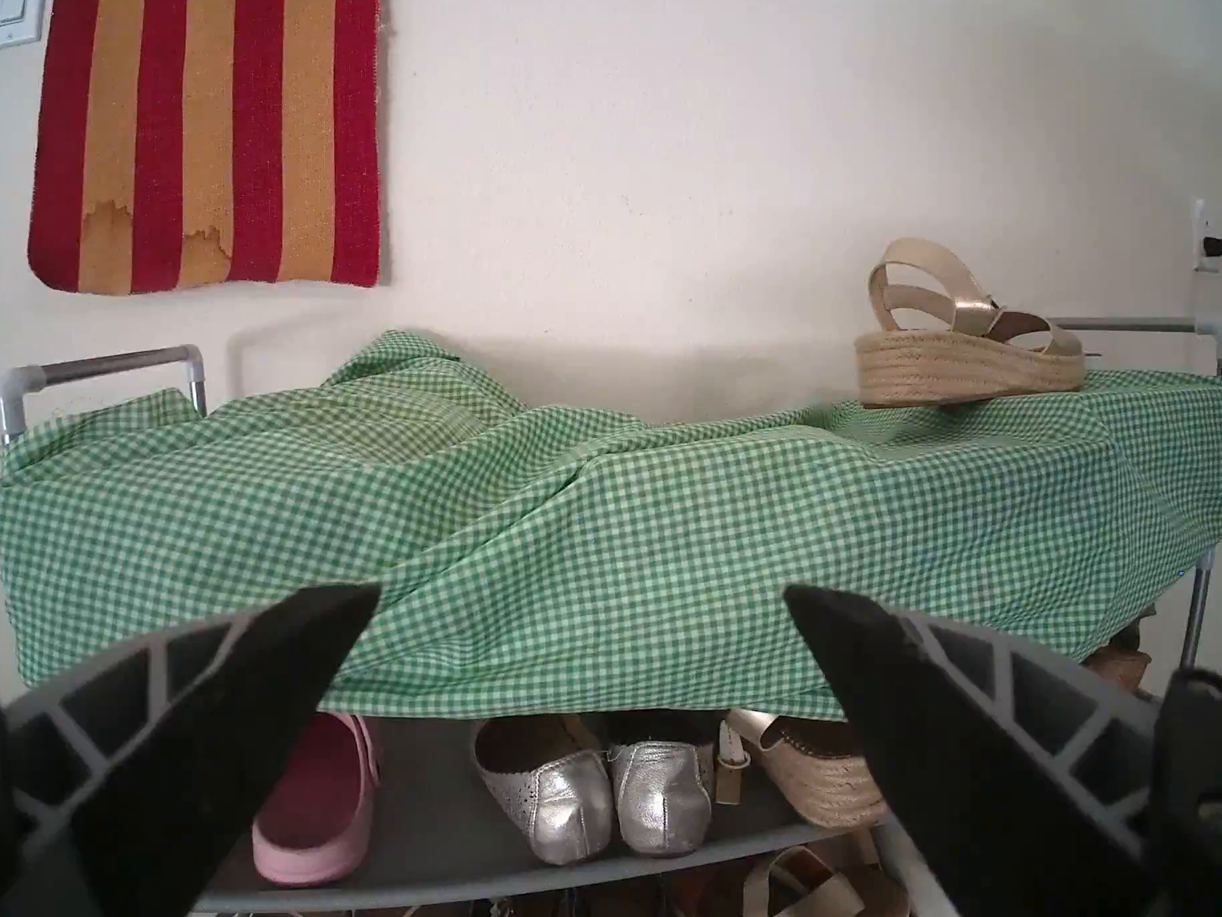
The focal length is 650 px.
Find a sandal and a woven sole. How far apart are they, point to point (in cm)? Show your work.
Sandal: at (968, 363), depth ≈ 45.6 cm
Woven sole: at (903, 367), depth ≈ 44.6 cm
Gap across the image ≈ 5.7 cm
Depth gap = 45.6 − 44.6 = 1.0 cm
Distance = √(gap across the image² + depth gap²) = √(5.7² + 1.0²) = 5.8 cm
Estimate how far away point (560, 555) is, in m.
0.327
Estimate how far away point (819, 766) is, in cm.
41.4
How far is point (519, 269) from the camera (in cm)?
64.5
